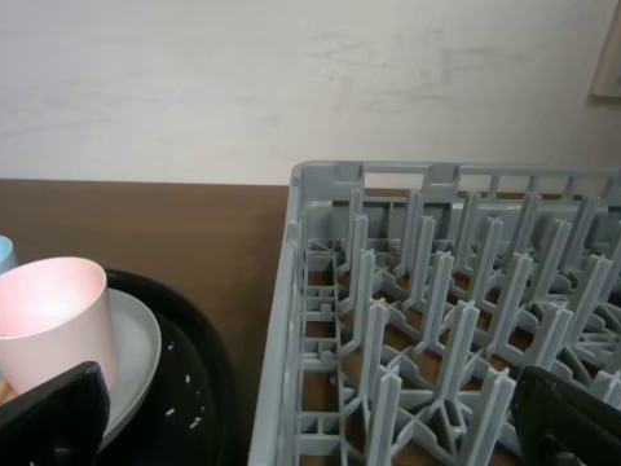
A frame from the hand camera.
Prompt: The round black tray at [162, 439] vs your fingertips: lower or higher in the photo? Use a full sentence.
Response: In the photo, the round black tray at [162, 439] appears lower than the fingertips.

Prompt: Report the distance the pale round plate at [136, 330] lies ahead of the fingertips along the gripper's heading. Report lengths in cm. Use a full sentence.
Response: The along-axis distance from the fingertips to the pale round plate at [136, 330] works out to 20.2 centimeters.

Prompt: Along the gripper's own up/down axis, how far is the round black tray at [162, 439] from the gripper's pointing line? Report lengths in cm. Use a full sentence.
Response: To bring the jaws onto the round black tray at [162, 439] vertically in the wrist view, the gripper should travel 15.3 centimeters down.

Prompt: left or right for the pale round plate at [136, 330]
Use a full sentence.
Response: In the photo, the pale round plate at [136, 330] is found to the left of the gripper.

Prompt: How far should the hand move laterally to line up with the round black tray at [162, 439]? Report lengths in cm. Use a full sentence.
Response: Centering the tool tip on the round black tray at [162, 439] calls for a sideways translation of 8.8 centimeters left.

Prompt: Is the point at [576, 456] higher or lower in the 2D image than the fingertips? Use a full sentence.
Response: In the 2D image, the point at [576, 456] appears lower than the fingertips.

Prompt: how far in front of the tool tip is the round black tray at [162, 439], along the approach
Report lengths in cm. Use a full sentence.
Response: Moving straight along its axis, the tool tip reaches the level of the round black tray at [162, 439] after 10.9 centimeters.

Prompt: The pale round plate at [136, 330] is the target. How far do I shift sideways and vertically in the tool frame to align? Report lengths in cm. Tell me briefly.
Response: Move 13.7 centimeters left and 14.2 centimeters down.

